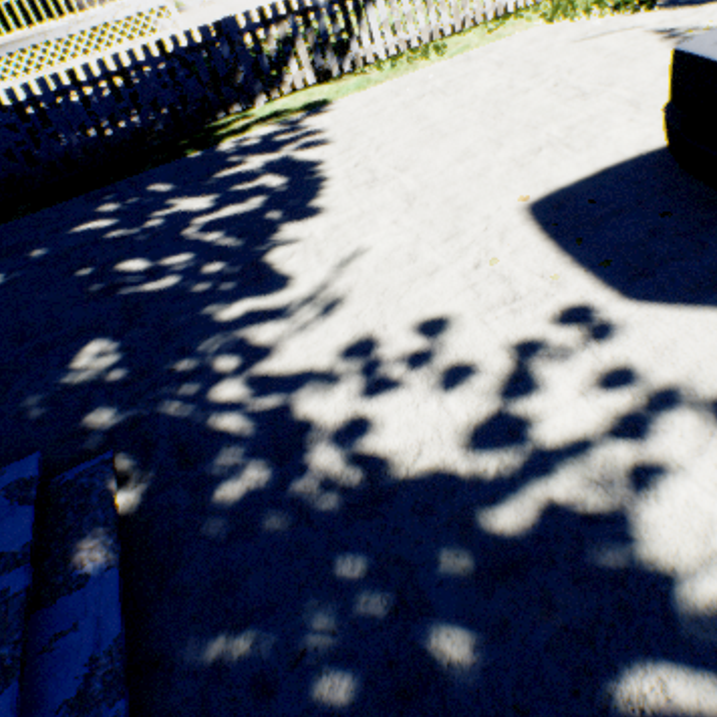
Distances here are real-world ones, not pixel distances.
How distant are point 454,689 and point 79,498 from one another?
2151 millimetres

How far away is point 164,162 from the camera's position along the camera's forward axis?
26.7 feet

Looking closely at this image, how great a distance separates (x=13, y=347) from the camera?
5.45 m

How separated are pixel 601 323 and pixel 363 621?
82.6 inches

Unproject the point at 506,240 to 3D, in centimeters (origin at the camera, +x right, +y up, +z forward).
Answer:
(111, 90, 469)

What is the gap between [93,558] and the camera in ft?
10.9

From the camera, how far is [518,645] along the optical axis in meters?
2.64

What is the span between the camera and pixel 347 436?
145 inches

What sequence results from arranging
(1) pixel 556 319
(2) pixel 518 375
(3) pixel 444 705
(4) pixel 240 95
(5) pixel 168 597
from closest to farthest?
(3) pixel 444 705, (5) pixel 168 597, (2) pixel 518 375, (1) pixel 556 319, (4) pixel 240 95

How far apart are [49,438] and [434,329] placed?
2.57 meters

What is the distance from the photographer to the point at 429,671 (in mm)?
2673

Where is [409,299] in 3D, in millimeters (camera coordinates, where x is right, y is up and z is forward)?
(366, 439, 4472)

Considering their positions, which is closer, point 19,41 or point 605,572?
point 605,572

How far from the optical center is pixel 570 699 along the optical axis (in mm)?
2459

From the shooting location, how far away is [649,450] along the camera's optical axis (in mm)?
3070

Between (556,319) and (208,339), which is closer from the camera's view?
(556,319)

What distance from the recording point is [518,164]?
5560 mm

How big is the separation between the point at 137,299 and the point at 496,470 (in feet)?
11.7

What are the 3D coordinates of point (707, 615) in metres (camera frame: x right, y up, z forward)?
(1.30, -0.92, 2.51)

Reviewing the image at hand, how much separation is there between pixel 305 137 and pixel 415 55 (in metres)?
2.76

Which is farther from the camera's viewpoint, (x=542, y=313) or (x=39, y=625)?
(x=542, y=313)

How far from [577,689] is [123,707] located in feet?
5.49

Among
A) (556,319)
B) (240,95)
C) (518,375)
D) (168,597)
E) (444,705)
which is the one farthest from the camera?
(240,95)
